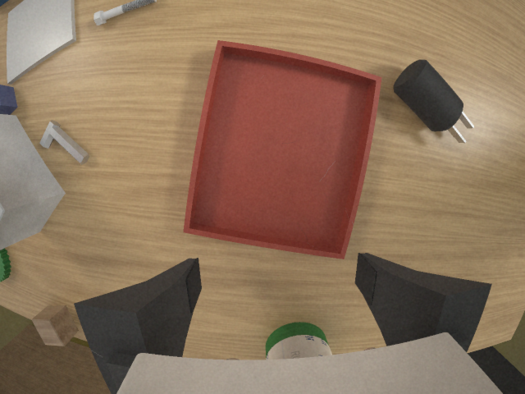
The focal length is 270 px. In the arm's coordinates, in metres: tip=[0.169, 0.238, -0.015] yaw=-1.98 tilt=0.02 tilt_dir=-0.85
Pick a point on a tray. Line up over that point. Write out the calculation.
Tray: at (281, 150)
Spot straight below the gripper: (275, 251)
Error right in the image ≈ 0.004 m
Error up in the image ≈ 0.061 m
Image right, in the arm's axes = (cos(yaw), sin(yaw)) = (cos(-1.98), sin(-1.98)) = (-0.398, -0.917)
Image up, in the arm's axes = (-sin(yaw), cos(yaw)) = (0.917, -0.398)
Move = error right * image right + error up * image up = 0.004 * (-0.398, -0.917) + 0.061 * (0.917, -0.398) = (0.054, -0.028) m
Goal = tip + move = (0.169, 0.238) + (0.054, -0.028) = (0.223, 0.210) m
Distance to move = sqrt(0.054^2 + (-0.028)^2) = 0.061 m
Lined up already (within 0.02 m)? 0.061 >= 0.02, so no
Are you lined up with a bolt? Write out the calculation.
Bolt: at (120, 10)
Spot straight below the gripper: (275, 251)
Error right in the image ≈ -0.094 m
Error up in the image ≈ 0.157 m
Image right, in the arm's axes = (cos(yaw), sin(yaw)) = (cos(-1.98), sin(-1.98)) = (-0.398, -0.917)
Image up, in the arm's axes = (-sin(yaw), cos(yaw)) = (0.917, -0.398)
Move = error right * image right + error up * image up = -0.094 * (-0.398, -0.917) + 0.157 * (0.917, -0.398) = (0.181, 0.024) m
Goal = tip + move = (0.169, 0.238) + (0.181, 0.024) = (0.350, 0.262) m
Distance to move = sqrt(0.181^2 + 0.024^2) = 0.183 m
Lined up (within 0.02 m)? 0.183 >= 0.02, so no
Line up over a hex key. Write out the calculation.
Hex key: at (64, 141)
Spot straight below the gripper: (275, 251)
Error right in the image ≈ -0.134 m
Error up in the image ≈ 0.075 m
Image right, in the arm's axes = (cos(yaw), sin(yaw)) = (cos(-1.98), sin(-1.98)) = (-0.398, -0.917)
Image up, in the arm's axes = (-sin(yaw), cos(yaw)) = (0.917, -0.398)
Move = error right * image right + error up * image up = -0.134 * (-0.398, -0.917) + 0.075 * (0.917, -0.398) = (0.122, 0.093) m
Goal = tip + move = (0.169, 0.238) + (0.122, 0.093) = (0.291, 0.331) m
Distance to move = sqrt(0.122^2 + 0.093^2) = 0.153 m
Lined up already (within 0.02 m)? 0.153 >= 0.02, so no
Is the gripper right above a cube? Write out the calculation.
Cube: at (55, 325)
Spot straight below the gripper: (275, 251)
Error right in the image ≈ -0.165 m
Error up in the image ≈ -0.056 m
Image right, in the arm's axes = (cos(yaw), sin(yaw)) = (cos(-1.98), sin(-1.98)) = (-0.398, -0.917)
Image up, in the arm's axes = (-sin(yaw), cos(yaw)) = (0.917, -0.398)
Move = error right * image right + error up * image up = -0.165 * (-0.398, -0.917) + (-0.056) * (0.917, -0.398) = (0.014, 0.174) m
Goal = tip + move = (0.169, 0.238) + (0.014, 0.174) = (0.183, 0.412) m
Distance to move = sqrt(0.014^2 + 0.174^2) = 0.175 m
Lined up (within 0.02 m)? 0.175 >= 0.02, so no
